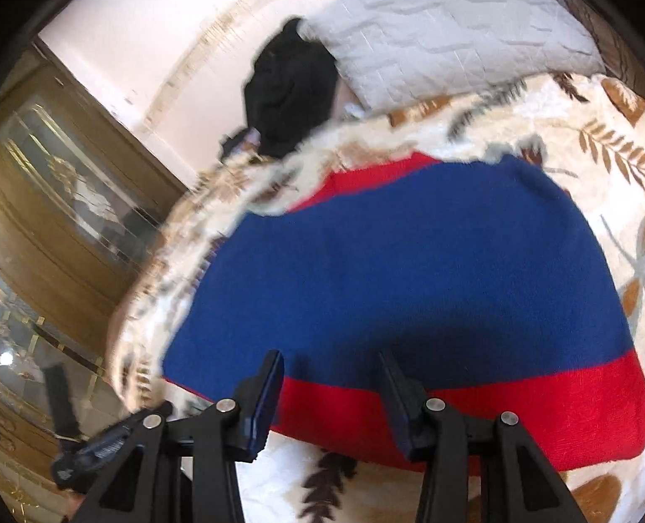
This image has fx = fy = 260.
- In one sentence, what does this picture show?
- Black gripper jaws are open over a blue and red piece of fabric spread on leaf-patterned bedding, with a grey pillow, a black cloth and a wooden door with glass panels beyond.
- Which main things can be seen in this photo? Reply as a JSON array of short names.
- ["blue and red cloth item", "leaf-patterned bedding", "grey pillow", "black cloth", "wooden door with glass panels", "wall", "black gripper jaws"]
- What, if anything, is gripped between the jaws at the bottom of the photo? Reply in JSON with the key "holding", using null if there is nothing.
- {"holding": null}
- Who's closer to the camera, the red hem at x=490, y=413 or the spot at pixel x=300, y=298?
- The red hem at x=490, y=413.
